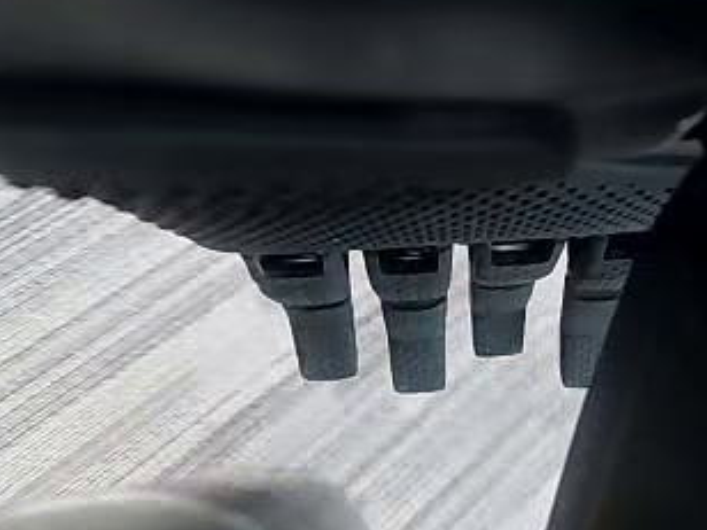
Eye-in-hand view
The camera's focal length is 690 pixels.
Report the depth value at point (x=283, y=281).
14.5 cm.
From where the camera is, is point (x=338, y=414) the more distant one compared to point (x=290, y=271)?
Yes.
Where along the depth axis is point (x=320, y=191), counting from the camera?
7.0 cm.
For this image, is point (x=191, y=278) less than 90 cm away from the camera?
Yes.
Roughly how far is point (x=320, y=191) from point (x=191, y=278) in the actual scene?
50.2 cm.
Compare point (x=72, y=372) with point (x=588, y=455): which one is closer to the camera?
Point (x=588, y=455).
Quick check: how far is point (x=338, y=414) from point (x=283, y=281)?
39.4 cm.
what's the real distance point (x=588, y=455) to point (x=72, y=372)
50.6 cm.
